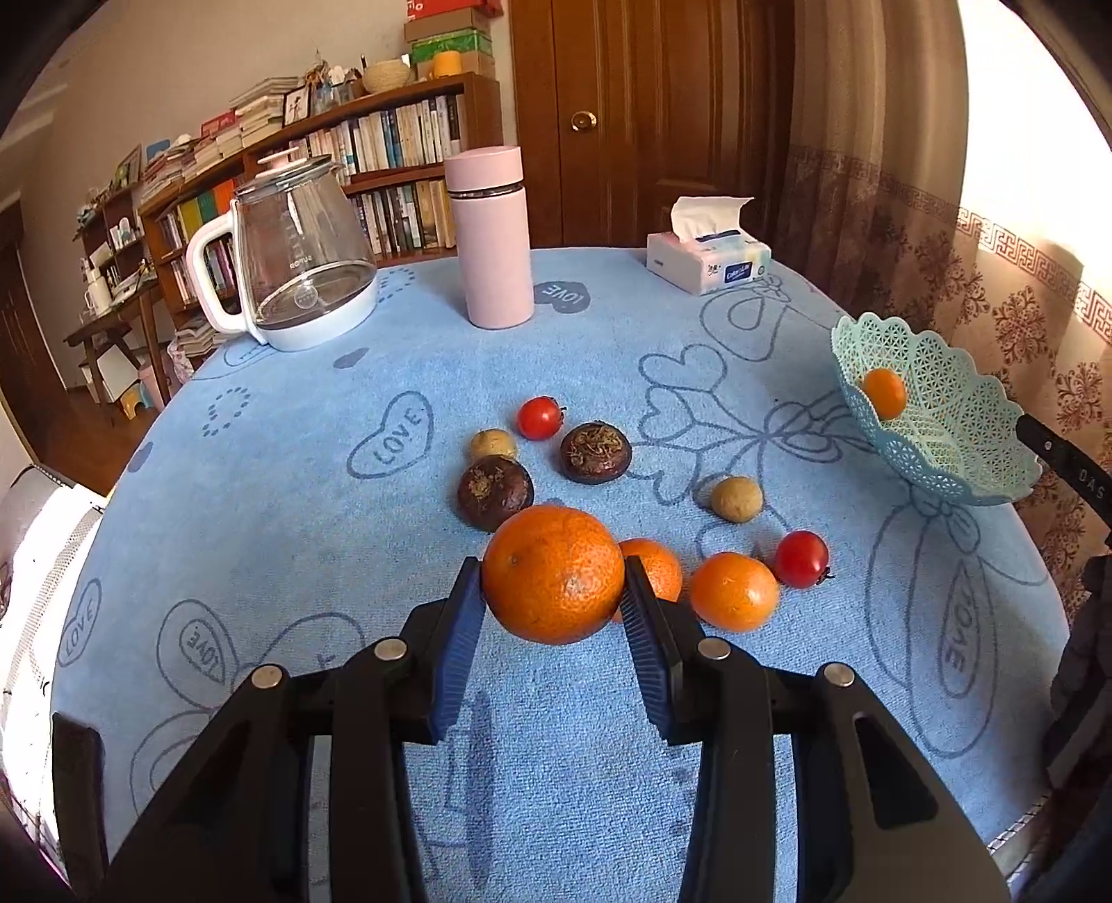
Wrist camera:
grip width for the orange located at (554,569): 3.7 cm.
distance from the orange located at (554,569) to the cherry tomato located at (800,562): 14.5 cm.
